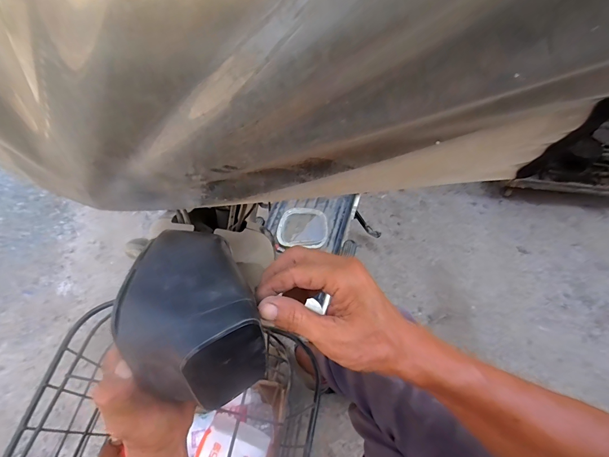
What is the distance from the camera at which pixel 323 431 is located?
96.3 cm

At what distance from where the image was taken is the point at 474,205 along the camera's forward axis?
4.434 feet

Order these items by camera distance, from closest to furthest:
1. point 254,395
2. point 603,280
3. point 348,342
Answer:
point 348,342 < point 254,395 < point 603,280

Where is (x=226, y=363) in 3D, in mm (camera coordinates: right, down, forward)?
(-61, 105, 257)

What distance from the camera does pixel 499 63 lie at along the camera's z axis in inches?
5.63

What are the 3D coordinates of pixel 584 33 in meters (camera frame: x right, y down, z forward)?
(0.114, -0.080, 0.134)

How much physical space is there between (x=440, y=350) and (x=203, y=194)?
23.0cm

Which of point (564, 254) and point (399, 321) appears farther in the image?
point (564, 254)

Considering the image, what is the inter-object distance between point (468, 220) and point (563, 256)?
1.154 ft

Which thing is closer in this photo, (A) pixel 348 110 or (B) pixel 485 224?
(A) pixel 348 110

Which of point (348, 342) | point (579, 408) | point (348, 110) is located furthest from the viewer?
point (579, 408)

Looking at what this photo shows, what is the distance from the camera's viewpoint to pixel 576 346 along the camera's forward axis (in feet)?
3.51

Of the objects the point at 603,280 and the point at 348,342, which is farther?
the point at 603,280

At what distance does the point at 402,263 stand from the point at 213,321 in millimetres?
1047

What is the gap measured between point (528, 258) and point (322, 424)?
971 millimetres

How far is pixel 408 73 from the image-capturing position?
0.14 metres

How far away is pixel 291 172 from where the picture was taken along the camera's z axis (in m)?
0.21

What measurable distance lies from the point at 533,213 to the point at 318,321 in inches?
56.11

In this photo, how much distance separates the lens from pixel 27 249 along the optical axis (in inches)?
51.78

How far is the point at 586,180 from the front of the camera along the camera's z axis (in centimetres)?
131.9

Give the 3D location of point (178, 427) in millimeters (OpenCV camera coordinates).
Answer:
(-116, 183, 301)

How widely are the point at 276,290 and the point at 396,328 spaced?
0.10 m

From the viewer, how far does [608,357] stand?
1.05m
